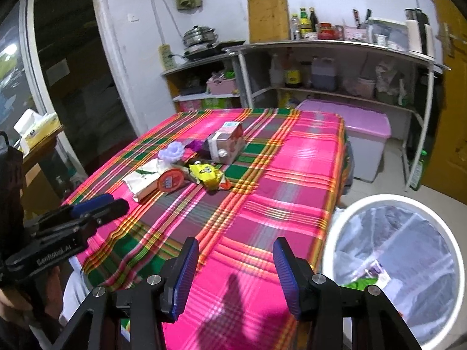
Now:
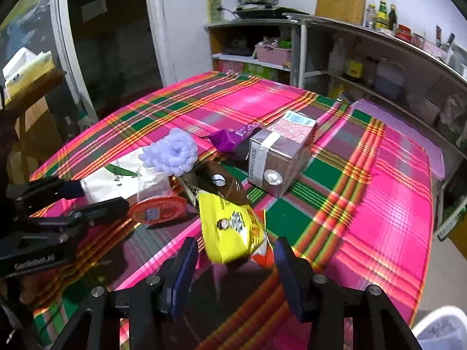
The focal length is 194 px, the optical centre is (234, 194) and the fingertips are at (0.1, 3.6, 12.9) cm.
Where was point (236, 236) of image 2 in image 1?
[208, 174]
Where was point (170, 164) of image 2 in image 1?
[173, 155]
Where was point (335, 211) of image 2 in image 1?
[261, 161]
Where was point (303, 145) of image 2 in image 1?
[234, 135]
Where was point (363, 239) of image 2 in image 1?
[279, 167]
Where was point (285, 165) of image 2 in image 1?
[225, 144]
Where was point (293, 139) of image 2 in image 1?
[227, 133]
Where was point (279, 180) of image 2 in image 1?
[225, 153]
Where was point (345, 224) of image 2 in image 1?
[267, 164]
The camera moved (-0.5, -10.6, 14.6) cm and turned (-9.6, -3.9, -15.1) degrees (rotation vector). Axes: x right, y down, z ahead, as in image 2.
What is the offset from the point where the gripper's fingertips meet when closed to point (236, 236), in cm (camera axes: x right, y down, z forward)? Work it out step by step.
In image 1: (208, 174)
Lens distortion: small
Without the rotation = (208, 174) rotated by (9.6, 3.9, 15.1) degrees = (231, 136)
Shift in y = 136 - 236 = -100 px
Pixels from centre = 136 - 194 = -58 px
Depth = (focal length * move down - pixels from centre * move ahead) / shift = (194 * (-10.6) - (-58) * 14.6) / (-100) = (-2056.4 - (-846.8)) / (-100) = -1209.6 / (-100) = 12.1 cm
Right of the camera = (x - centre x) * depth / focal length = (236 - 234) * 12.1 / 194 = 0.1 cm
Down from the camera = (y - centre y) * depth / focal length = (236 - 194) * 12.1 / 194 = 2.6 cm
Offset = (right, down, depth) - fingertips = (0.1, 2.6, 12.1) - (0.1, 3.6, 12.9) = (0.0, -1.0, -0.8) cm
Between the fingers? maybe
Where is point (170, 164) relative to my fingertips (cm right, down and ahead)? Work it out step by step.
In image 1: (173, 155)
Lens distortion: too large to triangulate
Estimated depth ≈ 13.1 cm
Right of the camera ≈ -4.5 cm
Down from the camera ≈ -2.1 cm
Offset = (right, down, depth) - fingertips = (-4.5, -2.1, 13.1) - (0.1, 3.6, 12.9) = (-4.6, -5.7, 0.2) cm
Between the fingers? no
